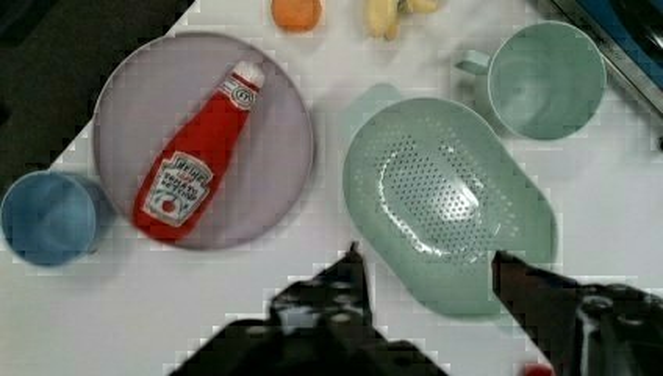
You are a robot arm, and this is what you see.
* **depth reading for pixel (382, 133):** 0.52 m
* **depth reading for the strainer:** 0.53 m
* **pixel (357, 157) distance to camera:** 0.52 m
